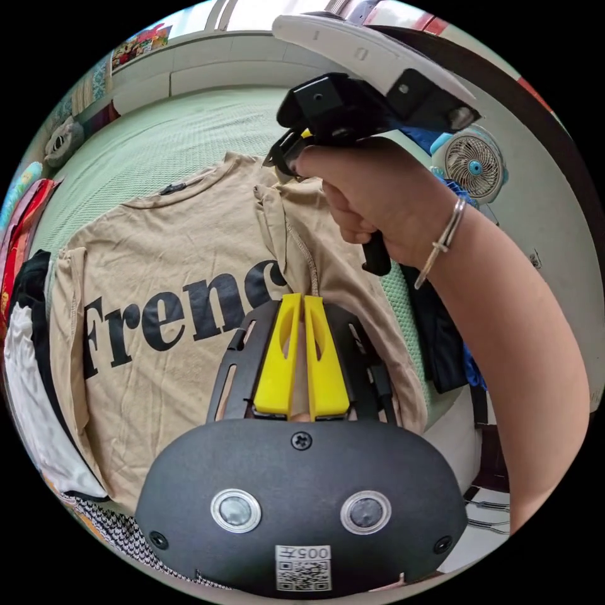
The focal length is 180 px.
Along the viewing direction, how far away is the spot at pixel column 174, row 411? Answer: 15.7 cm
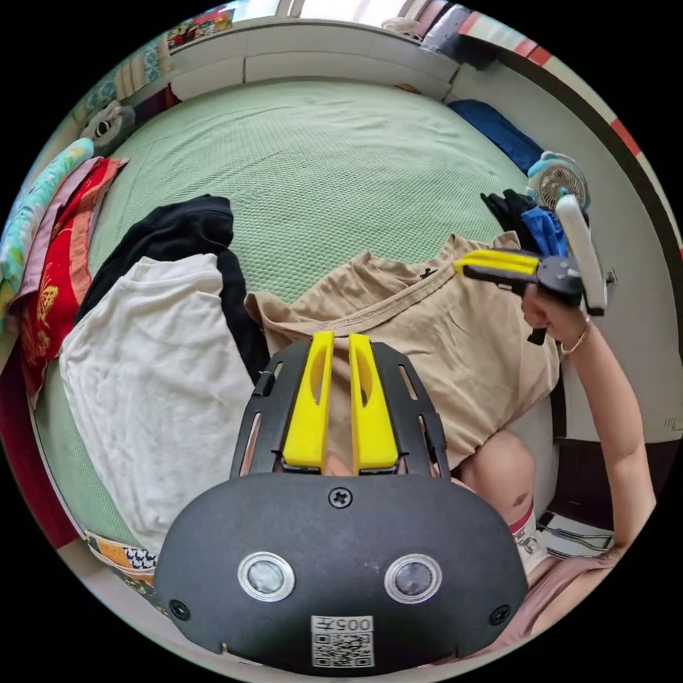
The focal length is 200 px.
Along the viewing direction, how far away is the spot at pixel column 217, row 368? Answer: 18.5 cm
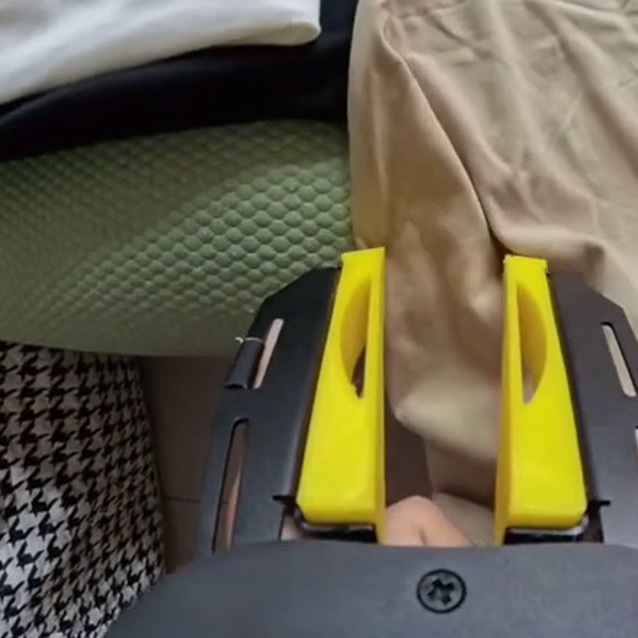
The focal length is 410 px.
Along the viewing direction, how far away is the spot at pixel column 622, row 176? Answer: 16.1 cm
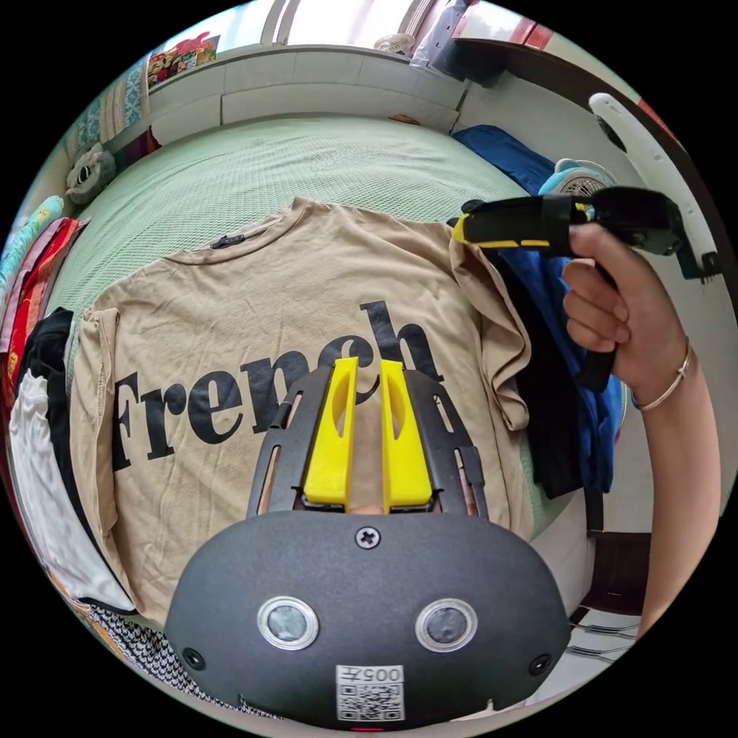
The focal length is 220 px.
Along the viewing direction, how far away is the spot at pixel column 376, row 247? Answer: 26.5 cm
